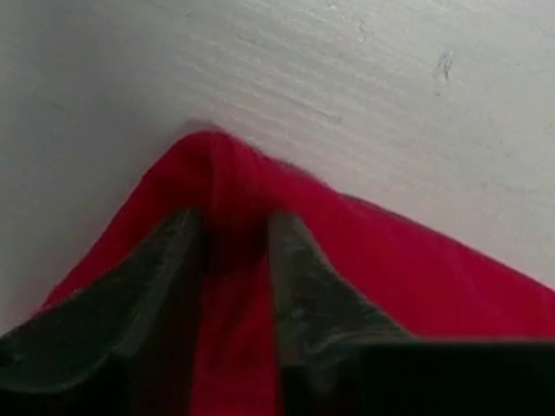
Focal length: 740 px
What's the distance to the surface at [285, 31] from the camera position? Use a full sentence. Measured from the camera, the surface at [285, 31] is 15.5 centimeters away.
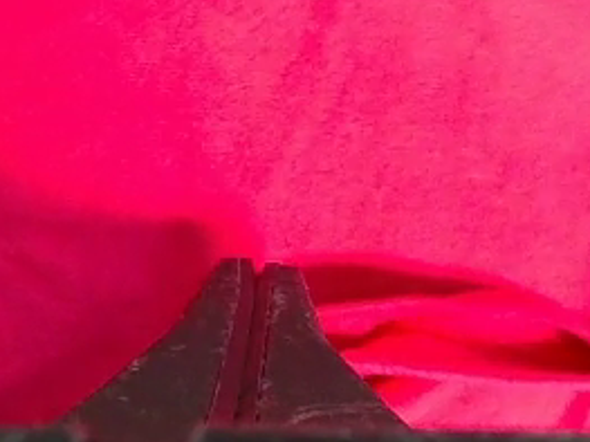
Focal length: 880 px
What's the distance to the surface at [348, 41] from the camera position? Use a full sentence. Measured from the camera, the surface at [348, 41] is 16.4 centimeters away.
